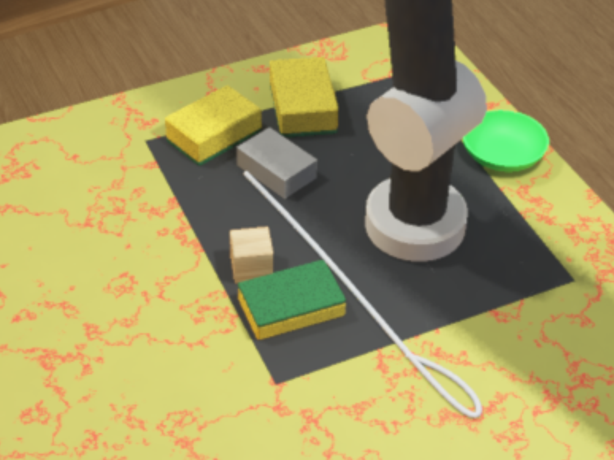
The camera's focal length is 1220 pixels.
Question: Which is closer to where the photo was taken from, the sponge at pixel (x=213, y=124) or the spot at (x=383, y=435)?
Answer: the spot at (x=383, y=435)

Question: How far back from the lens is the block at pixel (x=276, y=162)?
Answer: around 1.45 metres

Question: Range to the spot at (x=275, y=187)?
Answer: around 1.45 metres

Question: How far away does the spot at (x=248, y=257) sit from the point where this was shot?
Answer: around 1.32 metres

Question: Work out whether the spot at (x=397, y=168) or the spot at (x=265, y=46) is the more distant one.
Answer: the spot at (x=265, y=46)

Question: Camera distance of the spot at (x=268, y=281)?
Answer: around 1.32 metres

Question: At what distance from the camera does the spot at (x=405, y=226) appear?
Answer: around 1.37 metres

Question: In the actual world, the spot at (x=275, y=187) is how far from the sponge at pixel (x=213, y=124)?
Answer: around 0.11 metres

